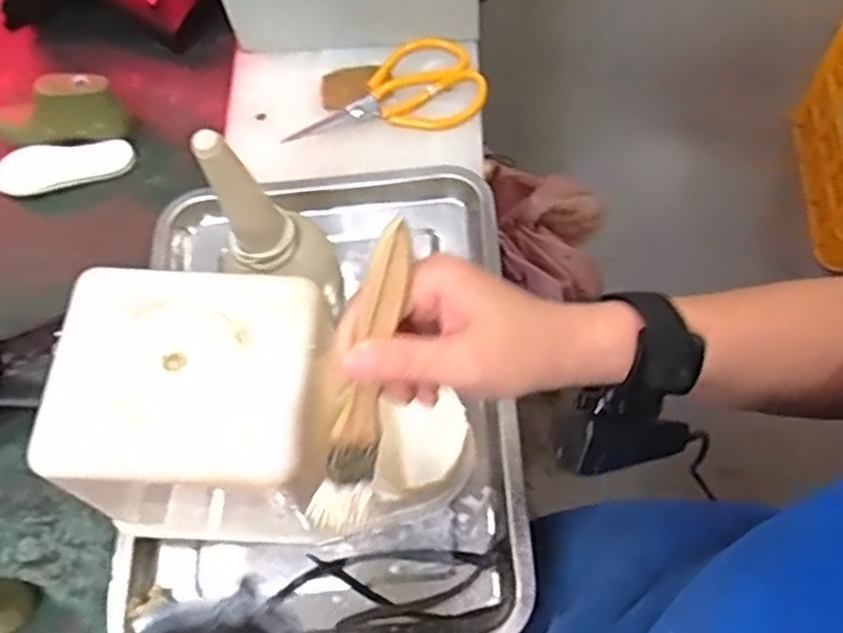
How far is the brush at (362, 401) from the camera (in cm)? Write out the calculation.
Opposite edges: (406, 223), (332, 533)
Real size parallel to the image plane ≈ 13.8 cm
Size in the image = √((406 - 332)² + (533 - 223)²) = 319 px
Focal length ≈ 770 px
Depth = focal length · real size / size in the image = 770 · 13.8 / 319 = 33.3 cm
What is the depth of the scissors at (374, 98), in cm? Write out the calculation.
Opposite edges: (282, 142), (486, 80)
Real size parallel to the image plane ≈ 19.9 cm
Size in the image = √((486 - 282)² + (142 - 80)²) = 213 px
Depth = focal length · real size / size in the image = 770 · 19.9 / 213 = 71.9 cm
